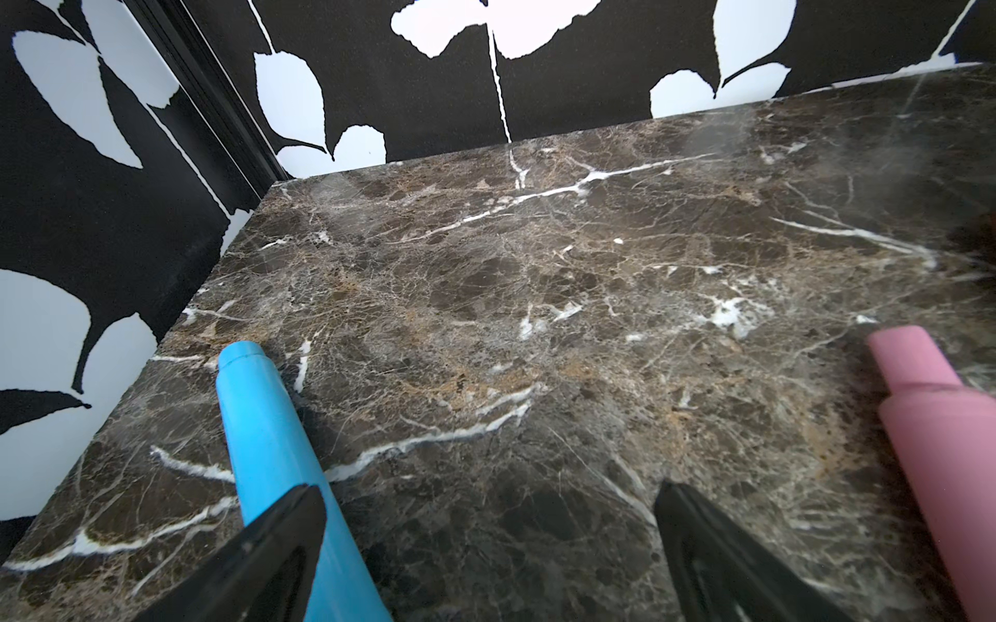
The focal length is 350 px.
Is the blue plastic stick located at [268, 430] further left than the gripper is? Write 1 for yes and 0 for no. 1
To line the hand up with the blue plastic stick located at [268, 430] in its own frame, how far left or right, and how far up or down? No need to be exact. left: 11 centimetres / down: 4 centimetres
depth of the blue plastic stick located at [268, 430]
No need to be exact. 17 centimetres
